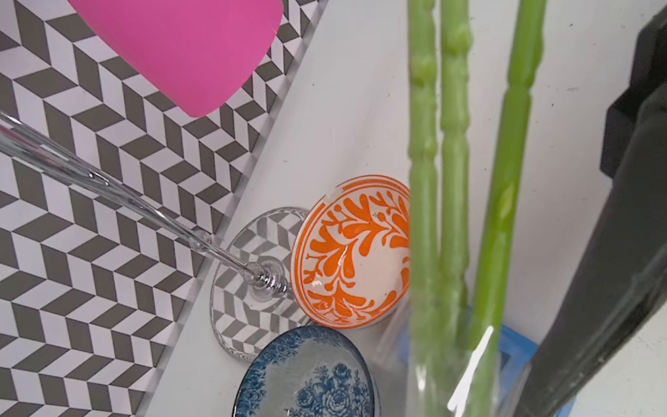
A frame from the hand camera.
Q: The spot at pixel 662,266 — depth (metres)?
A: 0.077 metres
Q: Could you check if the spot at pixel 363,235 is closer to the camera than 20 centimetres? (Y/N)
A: N
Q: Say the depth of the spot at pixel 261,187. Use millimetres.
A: 502 millimetres
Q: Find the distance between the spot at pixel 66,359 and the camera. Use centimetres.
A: 44.7 centimetres
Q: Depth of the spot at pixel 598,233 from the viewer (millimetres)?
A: 85 millimetres
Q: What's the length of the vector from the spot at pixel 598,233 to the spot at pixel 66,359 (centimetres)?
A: 48.9 centimetres
